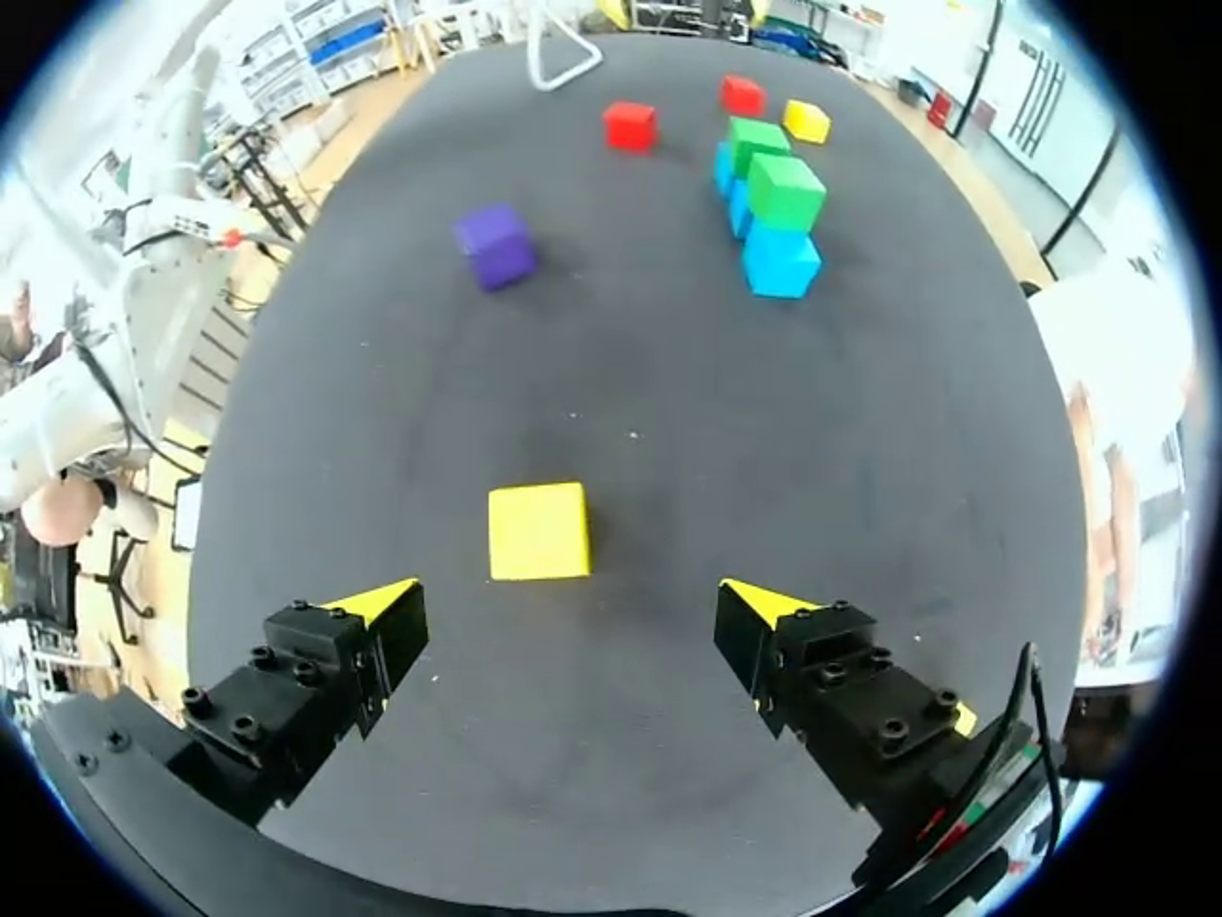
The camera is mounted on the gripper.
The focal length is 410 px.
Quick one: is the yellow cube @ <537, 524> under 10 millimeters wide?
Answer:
no
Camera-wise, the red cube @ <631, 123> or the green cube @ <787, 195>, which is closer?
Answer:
the green cube
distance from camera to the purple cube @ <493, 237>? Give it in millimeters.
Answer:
174 millimeters
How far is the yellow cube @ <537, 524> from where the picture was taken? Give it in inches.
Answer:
5.0 inches
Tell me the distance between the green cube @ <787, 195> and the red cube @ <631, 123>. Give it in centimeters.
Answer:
14.7 centimeters
